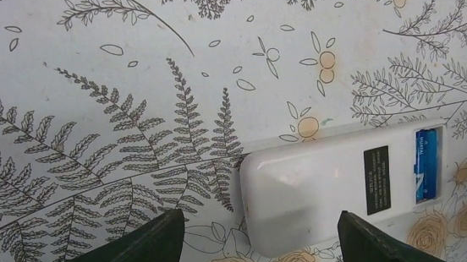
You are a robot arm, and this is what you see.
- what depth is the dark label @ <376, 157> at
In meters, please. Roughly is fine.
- About 0.18 m.
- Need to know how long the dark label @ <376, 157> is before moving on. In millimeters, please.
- About 36 mm.
